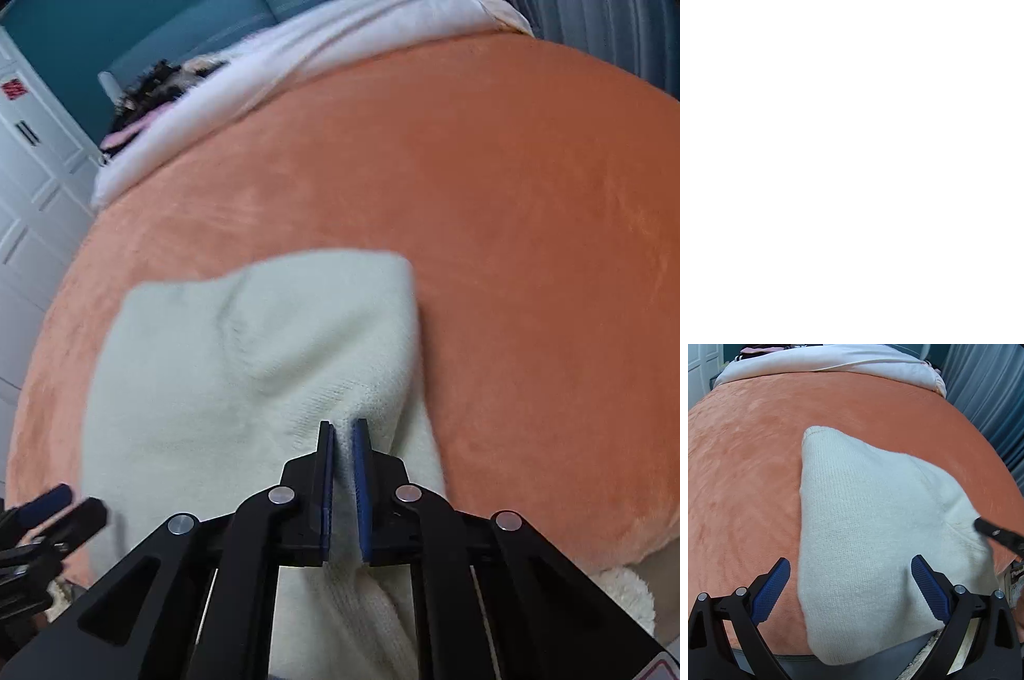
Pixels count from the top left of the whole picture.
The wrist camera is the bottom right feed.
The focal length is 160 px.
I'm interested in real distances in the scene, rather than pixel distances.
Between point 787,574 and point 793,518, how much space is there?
107mm

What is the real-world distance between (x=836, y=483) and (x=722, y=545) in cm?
17.4

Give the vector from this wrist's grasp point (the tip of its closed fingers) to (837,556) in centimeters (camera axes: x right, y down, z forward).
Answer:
(-1.0, 0.1, -0.5)

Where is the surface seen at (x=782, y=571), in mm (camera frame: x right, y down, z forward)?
(-51, 41, 96)

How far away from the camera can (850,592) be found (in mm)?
113

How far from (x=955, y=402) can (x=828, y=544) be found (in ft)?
6.718

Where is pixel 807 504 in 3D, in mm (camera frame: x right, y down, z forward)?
(-49, -7, 155)

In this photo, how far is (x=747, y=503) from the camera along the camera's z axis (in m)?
0.190

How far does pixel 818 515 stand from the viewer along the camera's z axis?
14.4 cm

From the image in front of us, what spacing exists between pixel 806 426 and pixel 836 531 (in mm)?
274

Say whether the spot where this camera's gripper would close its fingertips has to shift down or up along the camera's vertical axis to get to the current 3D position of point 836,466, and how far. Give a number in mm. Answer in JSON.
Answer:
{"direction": "up", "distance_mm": 83}

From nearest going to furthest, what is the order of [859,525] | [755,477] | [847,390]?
[859,525] < [755,477] < [847,390]

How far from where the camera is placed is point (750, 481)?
0.681 ft

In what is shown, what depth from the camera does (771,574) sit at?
0.274 feet

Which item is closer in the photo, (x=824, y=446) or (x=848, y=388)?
(x=824, y=446)

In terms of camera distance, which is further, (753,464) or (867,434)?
(867,434)

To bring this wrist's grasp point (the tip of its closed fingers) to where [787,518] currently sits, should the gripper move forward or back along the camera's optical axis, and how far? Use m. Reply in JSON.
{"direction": "forward", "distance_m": 0.066}

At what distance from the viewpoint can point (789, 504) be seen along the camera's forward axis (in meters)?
0.206

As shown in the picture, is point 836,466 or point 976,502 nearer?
point 836,466

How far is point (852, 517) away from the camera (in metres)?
0.142

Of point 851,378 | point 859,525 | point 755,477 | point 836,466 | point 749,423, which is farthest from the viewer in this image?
point 851,378

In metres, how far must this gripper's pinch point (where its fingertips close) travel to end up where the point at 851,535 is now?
0.016

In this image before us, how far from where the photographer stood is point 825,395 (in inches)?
16.21

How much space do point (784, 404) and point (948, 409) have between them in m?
1.007

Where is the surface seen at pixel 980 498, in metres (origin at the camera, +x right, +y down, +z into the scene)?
(0.340, -0.036, 0.333)

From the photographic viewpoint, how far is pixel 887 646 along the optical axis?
0.102 meters

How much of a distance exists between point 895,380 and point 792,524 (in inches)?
46.13
